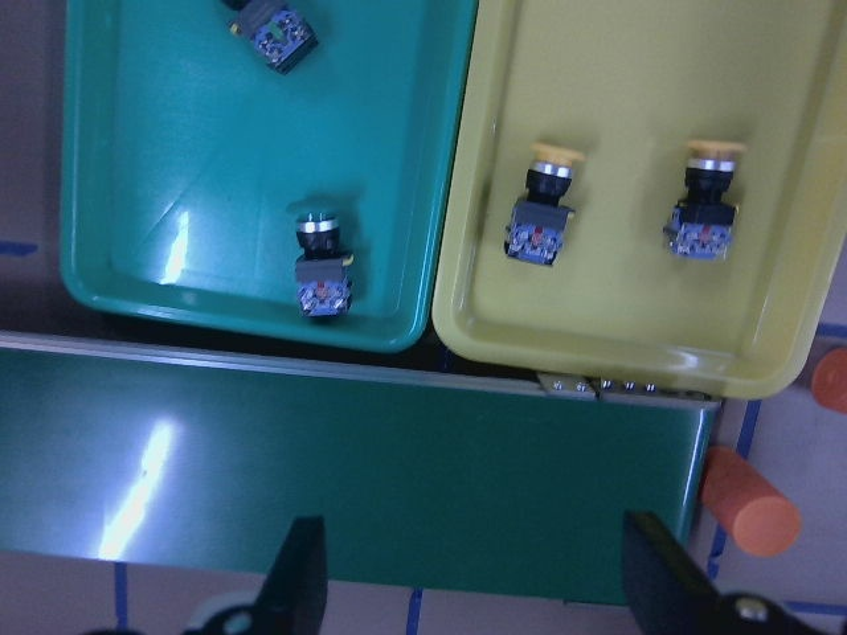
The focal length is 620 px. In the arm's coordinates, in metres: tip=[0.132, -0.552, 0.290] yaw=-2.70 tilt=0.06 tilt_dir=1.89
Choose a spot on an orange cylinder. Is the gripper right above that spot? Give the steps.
Orange cylinder: at (762, 521)
Going straight down, the gripper lands at: (447, 335)
Gap right in the picture ≈ 0.207 m
Gap up in the picture ≈ -0.124 m
Picture right, in the arm's axes = (cos(yaw), sin(yaw)) = (cos(-2.70), sin(-2.70)) = (-0.904, -0.427)
Picture up, in the arm's axes = (-sin(yaw), cos(yaw)) = (0.427, -0.904)
Move = gap right * picture right + gap up * picture up = 0.207 * (-0.904, -0.427) + (-0.124) * (0.427, -0.904) = (-0.240, 0.024) m
Goal = tip + move = (0.132, -0.552) + (-0.240, 0.024) = (-0.108, -0.528) m
Length of the move = sqrt((-0.240)^2 + 0.024^2) = 0.241 m
Lined up (within 0.02 m)? 0.241 >= 0.02, so no
